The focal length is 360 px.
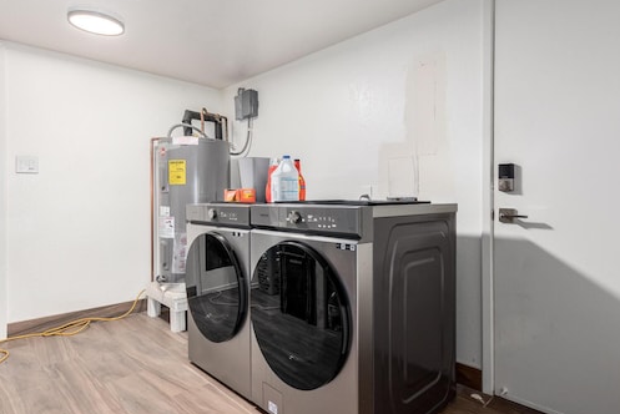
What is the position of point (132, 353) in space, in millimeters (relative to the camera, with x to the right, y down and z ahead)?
(-1069, 891, 2334)

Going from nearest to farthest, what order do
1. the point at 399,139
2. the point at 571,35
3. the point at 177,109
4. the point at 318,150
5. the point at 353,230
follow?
the point at 353,230, the point at 571,35, the point at 399,139, the point at 318,150, the point at 177,109

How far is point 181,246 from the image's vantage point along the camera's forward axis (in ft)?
9.32

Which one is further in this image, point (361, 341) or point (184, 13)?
point (184, 13)

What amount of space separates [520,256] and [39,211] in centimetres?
316

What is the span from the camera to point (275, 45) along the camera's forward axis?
2.58 metres

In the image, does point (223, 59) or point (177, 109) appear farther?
point (177, 109)

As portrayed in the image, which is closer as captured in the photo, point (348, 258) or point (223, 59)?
point (348, 258)

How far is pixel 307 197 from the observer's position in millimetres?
2833

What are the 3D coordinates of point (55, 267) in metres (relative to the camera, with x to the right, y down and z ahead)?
(-1.86, 0.44, 2.85)

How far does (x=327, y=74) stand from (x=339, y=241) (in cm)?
171

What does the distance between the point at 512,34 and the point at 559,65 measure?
282 mm

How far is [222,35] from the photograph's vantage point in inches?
95.8

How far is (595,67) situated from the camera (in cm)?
140

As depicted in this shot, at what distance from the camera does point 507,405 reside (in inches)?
65.4

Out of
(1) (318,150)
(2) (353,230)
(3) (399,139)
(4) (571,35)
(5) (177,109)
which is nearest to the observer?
(2) (353,230)

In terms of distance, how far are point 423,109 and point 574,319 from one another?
1.26m

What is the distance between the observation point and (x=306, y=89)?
9.06ft

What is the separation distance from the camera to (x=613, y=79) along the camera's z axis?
4.47 feet

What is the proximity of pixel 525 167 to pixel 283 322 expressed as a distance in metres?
1.30

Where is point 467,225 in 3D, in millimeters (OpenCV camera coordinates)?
(821, 92, 1826)

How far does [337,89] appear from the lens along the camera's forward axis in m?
2.51

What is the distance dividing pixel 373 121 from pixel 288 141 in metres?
0.87
